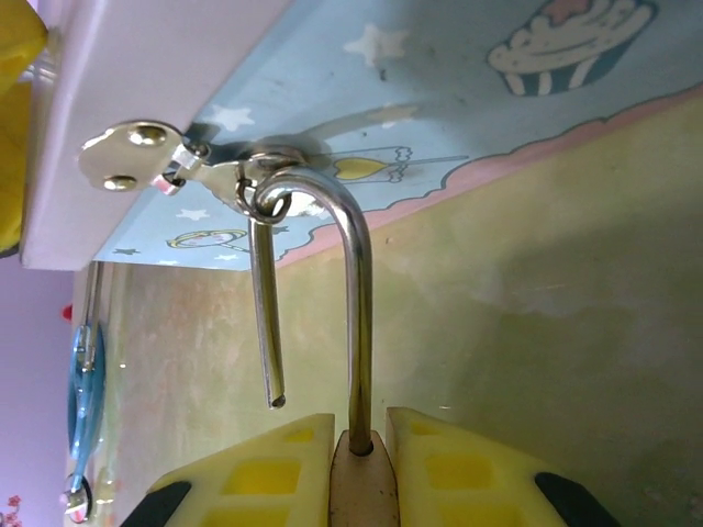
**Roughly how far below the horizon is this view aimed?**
39°

